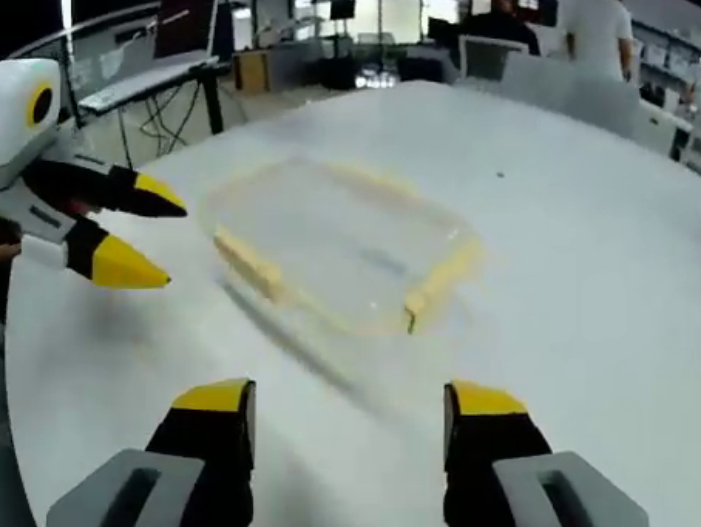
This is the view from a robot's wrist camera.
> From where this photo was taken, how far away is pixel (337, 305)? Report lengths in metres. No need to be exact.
0.23 metres.
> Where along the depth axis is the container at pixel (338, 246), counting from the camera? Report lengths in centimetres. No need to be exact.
29 centimetres.
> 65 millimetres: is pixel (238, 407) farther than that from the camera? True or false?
True.
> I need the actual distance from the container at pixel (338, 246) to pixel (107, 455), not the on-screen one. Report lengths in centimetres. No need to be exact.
25 centimetres.
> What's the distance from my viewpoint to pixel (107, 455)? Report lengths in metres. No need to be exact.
0.13 metres.
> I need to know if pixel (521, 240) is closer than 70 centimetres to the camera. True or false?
True.
